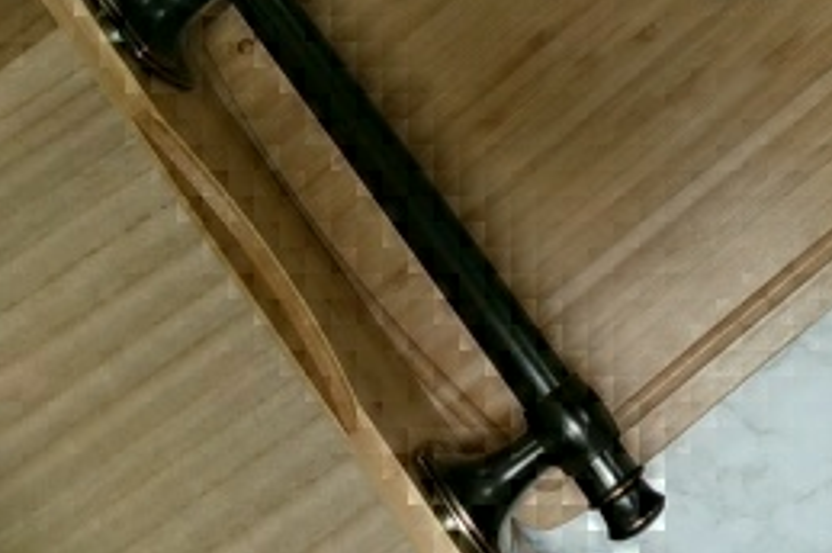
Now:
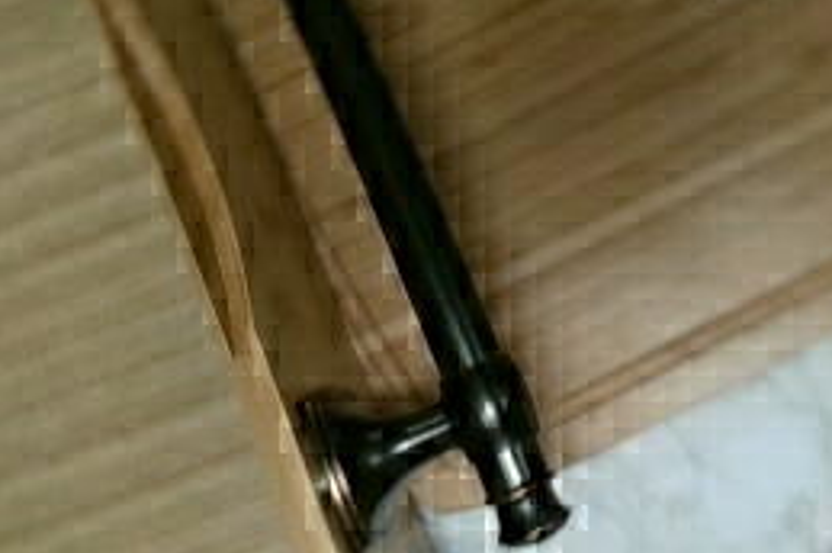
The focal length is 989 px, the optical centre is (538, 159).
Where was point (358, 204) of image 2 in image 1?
[409, 269]
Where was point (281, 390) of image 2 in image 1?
[393, 451]
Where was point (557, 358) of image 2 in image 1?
[614, 369]
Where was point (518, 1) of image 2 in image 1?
[508, 63]
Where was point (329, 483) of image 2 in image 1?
[455, 521]
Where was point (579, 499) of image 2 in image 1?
[664, 487]
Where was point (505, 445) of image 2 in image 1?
[595, 453]
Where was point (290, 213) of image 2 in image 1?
[352, 295]
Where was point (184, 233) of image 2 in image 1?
[275, 331]
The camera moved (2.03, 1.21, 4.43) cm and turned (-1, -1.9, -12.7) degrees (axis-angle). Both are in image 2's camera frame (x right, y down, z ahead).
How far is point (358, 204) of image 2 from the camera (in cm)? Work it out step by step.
Match in image 1: (409, 269)
Lens distortion: small
With the camera's turn undone = (409, 269) rotated by (1, 1.9, 12.7) degrees = (423, 224)
Parallax in x = 423 - 358 = 65 px
Pixels from centre = 423 - 538 = -115 px
Depth = (focal length * move right - pixels from centre * move ahead) / parallax = (989 * 2.03 - (-115) * 4.43) / 65 = (2007.67 - (-509.45)) / 65 = 2517.12 / 65 = 38.7 cm
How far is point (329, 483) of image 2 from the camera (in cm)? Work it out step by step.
Match in image 1: (455, 521)
Lens distortion: small
With the camera's turn undone = (455, 521) rotated by (1, 1.9, 12.7) degrees = (413, 477)
Parallax in x = 413 - 329 = 84 px
Pixels from centre = 413 - 538 = -125 px
Depth = (focal length * move right - pixels from centre * move ahead) / parallax = (989 * 2.03 - (-125) * 4.43) / 84 = (2007.67 - (-553.75)) / 84 = 2561.42 / 84 = 30.5 cm
